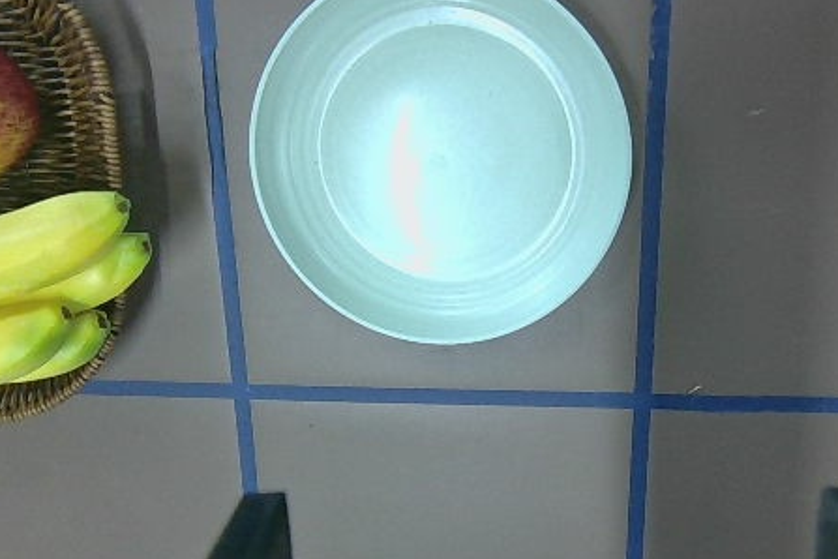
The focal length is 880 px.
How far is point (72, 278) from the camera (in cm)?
44.5
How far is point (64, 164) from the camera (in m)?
0.484
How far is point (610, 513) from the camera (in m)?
0.529
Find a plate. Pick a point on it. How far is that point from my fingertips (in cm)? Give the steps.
Where the fingertips would meet: at (553, 506), depth: about 15.9 cm
Plate: at (443, 145), depth: about 46.7 cm
Ahead = object depth - fingertip depth = 46.7 - 15.9 = 30.8 cm
Right of the fingertips: about -3.6 cm
Down from the fingertips: about -11.8 cm
Straight-line distance = sqrt(ahead^2 + right^2 + down^2) = sqrt(30.8^2 + (-3.6)^2 + (-11.8)^2) = 33.2 cm
